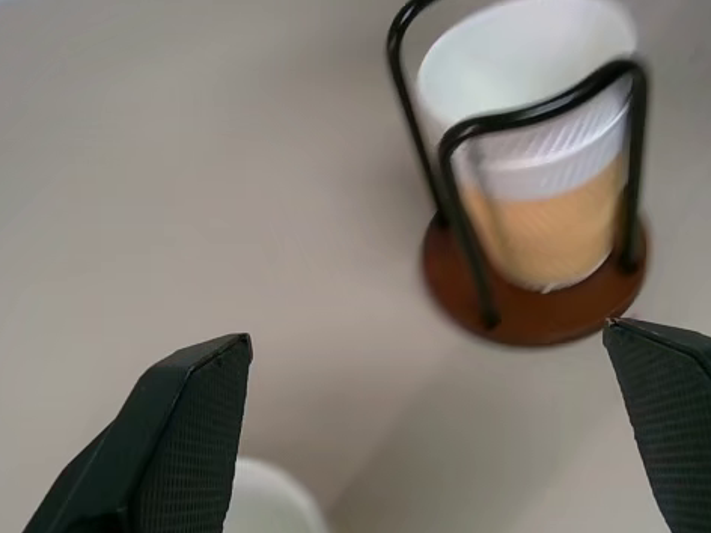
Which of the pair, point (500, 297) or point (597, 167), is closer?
point (597, 167)

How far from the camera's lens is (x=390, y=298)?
293mm

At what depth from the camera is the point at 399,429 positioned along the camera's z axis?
0.838 feet

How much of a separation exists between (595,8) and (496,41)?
38 millimetres

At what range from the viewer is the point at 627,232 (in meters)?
0.24

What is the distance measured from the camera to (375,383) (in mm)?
271

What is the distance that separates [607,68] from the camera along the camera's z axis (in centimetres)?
18.0

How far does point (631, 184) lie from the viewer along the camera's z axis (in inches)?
8.83

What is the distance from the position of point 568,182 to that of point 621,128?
2.4 cm

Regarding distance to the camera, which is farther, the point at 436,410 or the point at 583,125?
the point at 436,410

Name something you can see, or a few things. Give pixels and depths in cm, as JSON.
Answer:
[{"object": "holder", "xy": [537, 304], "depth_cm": 26.3}]

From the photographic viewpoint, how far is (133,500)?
0.06 meters

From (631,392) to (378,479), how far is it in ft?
0.55

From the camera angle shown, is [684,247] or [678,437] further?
[684,247]

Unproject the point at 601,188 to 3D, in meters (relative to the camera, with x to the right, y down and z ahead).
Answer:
(0.089, -0.028, 0.214)

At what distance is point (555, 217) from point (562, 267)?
0.115ft

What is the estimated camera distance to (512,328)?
0.855 ft

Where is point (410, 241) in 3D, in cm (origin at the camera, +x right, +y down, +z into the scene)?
(2.8, -1.3, 30.8)
